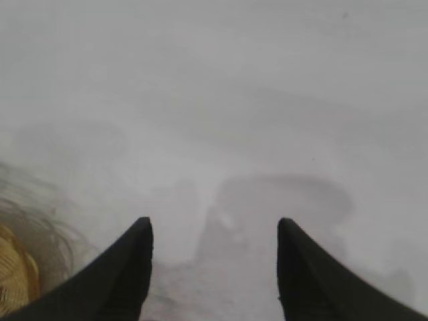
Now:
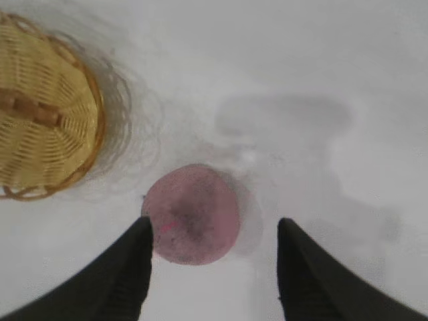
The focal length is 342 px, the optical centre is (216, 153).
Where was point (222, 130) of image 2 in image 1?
[167, 278]
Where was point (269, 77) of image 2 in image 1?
[206, 216]
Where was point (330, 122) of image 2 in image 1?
[273, 255]
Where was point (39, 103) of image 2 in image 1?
out of view
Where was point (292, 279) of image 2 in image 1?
on the gripper
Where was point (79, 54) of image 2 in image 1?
[21, 218]
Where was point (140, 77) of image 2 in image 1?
[80, 234]
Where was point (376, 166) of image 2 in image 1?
hidden
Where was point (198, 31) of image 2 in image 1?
[134, 180]
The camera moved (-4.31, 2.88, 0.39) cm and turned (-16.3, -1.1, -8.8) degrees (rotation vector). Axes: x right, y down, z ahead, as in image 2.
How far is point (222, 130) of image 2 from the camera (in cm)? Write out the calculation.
Match in image 1: (167, 278)
Lens distortion: small
Corrected for the turn = (167, 278) rotated by (16.3, 1.1, 8.8) degrees = (166, 168)
Parallax in x = 166 - 222 = -56 px
Pixels from centre = 166 - 216 = -50 px
Depth = (focal length * move right - pixels from centre * move ahead) / parallax = (342 * (-4.31) - (-50) * 0.39) / (-56) = (-1474.02 - (-19.5)) / (-56) = -1454.52 / (-56) = 26.0 cm
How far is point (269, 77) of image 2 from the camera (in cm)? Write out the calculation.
Match in image 1: (206, 216)
Lens distortion: small
Corrected for the turn = (206, 216) rotated by (16.3, 1.1, 8.8) degrees = (211, 117)
Parallax in x = 211 - 269 = -58 px
Pixels from centre = 211 - 216 = -5 px
Depth = (focal length * move right - pixels from centre * move ahead) / parallax = (342 * (-4.31) - (-5) * 0.39) / (-58) = (-1474.02 - (-1.95)) / (-58) = -1472.07 / (-58) = 25.4 cm
